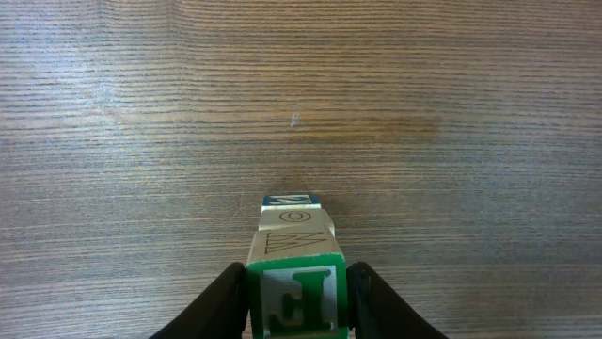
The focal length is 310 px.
tip-to-tower located at column 293, row 237 offset:
2mm to the left, then 2mm up, then 18mm forward.
